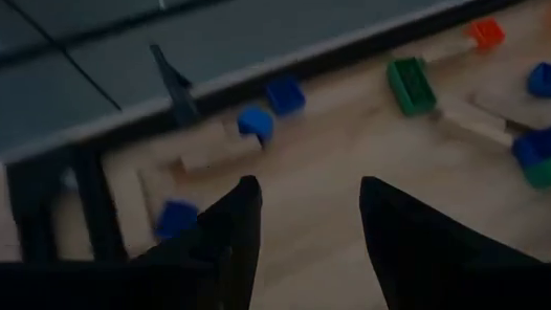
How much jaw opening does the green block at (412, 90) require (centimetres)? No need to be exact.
About 4 cm across.
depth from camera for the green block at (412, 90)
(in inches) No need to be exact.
It's about 15 in away.
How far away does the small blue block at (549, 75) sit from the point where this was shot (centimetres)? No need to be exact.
Depth: 39 cm.
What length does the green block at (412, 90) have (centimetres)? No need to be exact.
Roughly 6 cm at its longest.
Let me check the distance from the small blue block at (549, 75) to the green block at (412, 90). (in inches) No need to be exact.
Roughly 7 in in a straight line.
